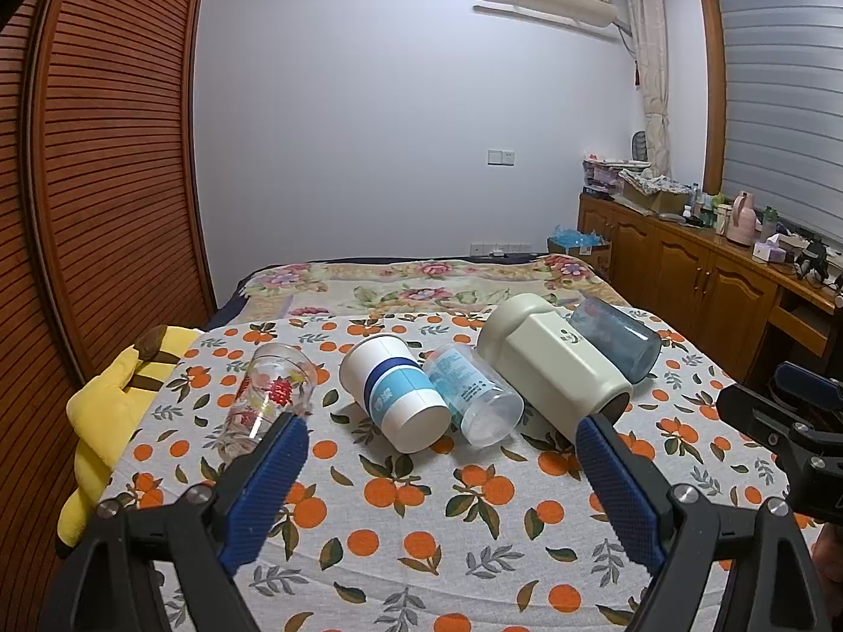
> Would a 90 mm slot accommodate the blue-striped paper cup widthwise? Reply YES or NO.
YES.
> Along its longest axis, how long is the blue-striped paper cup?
101 mm.
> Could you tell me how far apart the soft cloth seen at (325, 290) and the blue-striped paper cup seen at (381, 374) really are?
991 mm.
